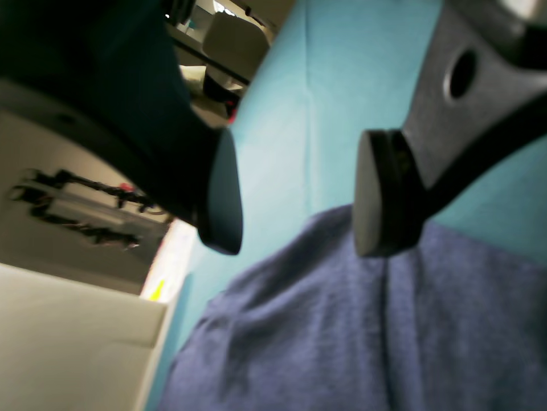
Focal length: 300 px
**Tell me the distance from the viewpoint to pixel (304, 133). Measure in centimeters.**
Approximately 36.6 cm.

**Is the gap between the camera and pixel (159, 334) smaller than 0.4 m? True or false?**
False.

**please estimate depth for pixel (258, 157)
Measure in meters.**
Maybe 0.536 m.

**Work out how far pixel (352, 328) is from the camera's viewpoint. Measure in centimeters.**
Depth: 16.6 cm.

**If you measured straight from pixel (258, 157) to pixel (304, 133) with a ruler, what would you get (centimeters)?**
Best guess: 18.2 cm.

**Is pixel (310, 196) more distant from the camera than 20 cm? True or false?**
True.

